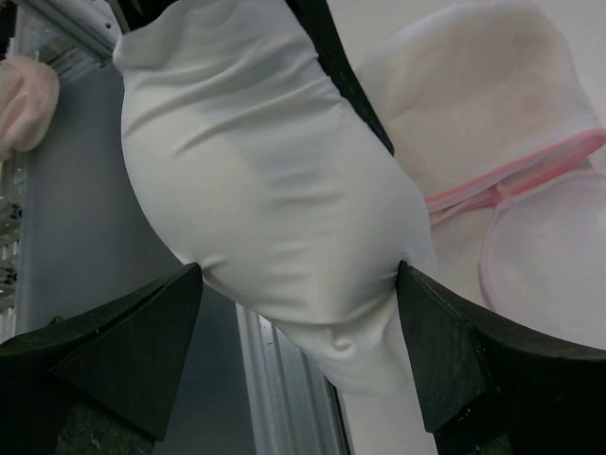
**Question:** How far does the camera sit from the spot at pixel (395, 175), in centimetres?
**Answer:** Depth: 13.2 centimetres.

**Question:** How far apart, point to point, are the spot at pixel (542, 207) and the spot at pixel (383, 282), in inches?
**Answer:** roughly 10.5 inches

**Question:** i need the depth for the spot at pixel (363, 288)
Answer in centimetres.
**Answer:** I'd say 13.5 centimetres.

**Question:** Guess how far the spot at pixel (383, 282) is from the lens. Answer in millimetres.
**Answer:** Its depth is about 140 millimetres.

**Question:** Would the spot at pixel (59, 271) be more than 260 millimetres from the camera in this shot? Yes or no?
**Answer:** Yes

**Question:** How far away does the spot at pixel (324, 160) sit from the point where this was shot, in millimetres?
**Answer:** 124 millimetres.

